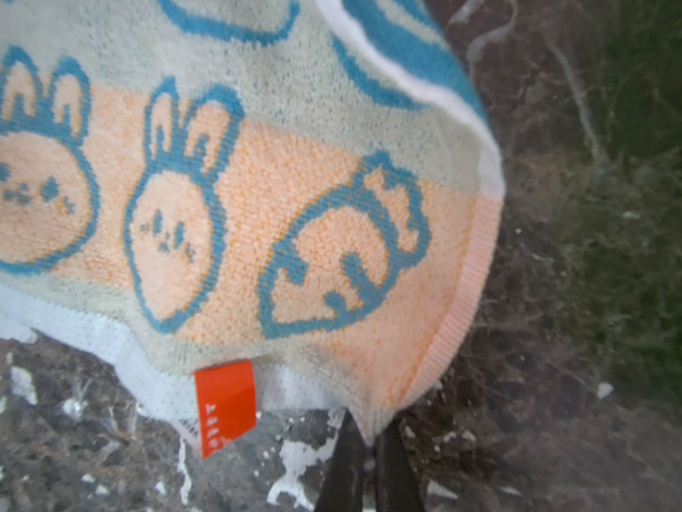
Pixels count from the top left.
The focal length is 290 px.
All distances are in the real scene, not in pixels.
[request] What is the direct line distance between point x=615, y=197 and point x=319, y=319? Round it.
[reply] About 4 inches.
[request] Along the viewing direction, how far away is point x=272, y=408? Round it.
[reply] About 4 inches.
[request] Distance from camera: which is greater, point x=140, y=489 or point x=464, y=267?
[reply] Point x=140, y=489.
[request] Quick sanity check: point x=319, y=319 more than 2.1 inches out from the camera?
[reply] Yep.
